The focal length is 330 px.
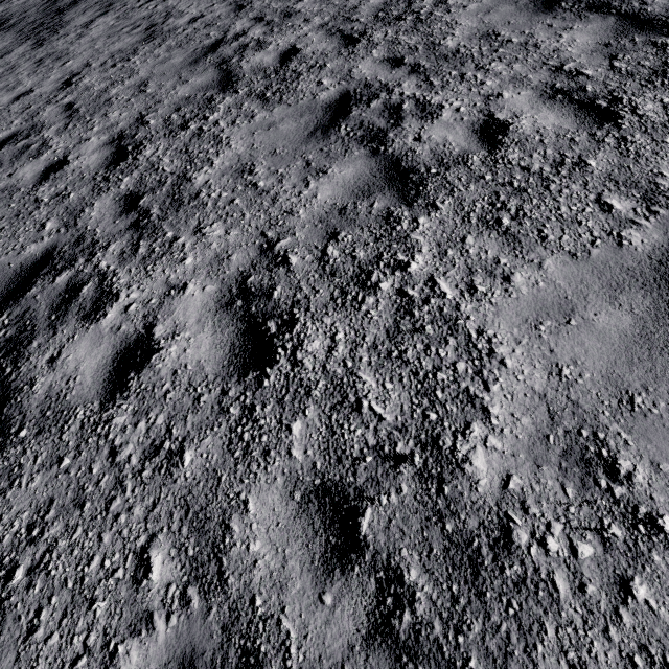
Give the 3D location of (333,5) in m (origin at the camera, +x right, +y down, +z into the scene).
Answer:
(-0.01, -6.49, 6.60)

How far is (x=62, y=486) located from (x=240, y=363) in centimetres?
137

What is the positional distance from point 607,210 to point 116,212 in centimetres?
490

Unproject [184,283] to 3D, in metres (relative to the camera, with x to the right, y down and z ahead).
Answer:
(-1.36, -0.46, 3.04)

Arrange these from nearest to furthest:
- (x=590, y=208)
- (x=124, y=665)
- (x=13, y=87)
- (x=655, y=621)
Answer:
(x=655, y=621) < (x=124, y=665) < (x=590, y=208) < (x=13, y=87)

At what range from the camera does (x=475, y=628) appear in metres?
1.51

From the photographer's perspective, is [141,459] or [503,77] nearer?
[141,459]

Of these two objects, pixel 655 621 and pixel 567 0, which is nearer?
pixel 655 621

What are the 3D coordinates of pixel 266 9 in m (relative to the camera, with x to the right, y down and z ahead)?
(-1.47, -6.97, 7.19)

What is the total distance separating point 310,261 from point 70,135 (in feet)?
17.5

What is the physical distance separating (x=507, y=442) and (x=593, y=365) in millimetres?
758

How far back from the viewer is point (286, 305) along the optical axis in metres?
2.70

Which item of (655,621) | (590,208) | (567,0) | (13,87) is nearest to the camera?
(655,621)

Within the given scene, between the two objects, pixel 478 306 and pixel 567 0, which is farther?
pixel 567 0

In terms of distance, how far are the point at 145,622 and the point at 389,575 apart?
1.28 metres

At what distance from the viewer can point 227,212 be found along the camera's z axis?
3.52 meters

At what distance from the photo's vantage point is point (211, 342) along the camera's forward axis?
104 inches

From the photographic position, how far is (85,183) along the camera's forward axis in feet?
14.4

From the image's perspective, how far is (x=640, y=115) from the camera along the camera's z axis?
10.8ft

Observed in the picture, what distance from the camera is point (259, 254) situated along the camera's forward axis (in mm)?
3088

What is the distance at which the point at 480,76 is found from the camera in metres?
4.18

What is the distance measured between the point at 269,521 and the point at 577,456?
1.73m

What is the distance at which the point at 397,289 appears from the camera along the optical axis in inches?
103
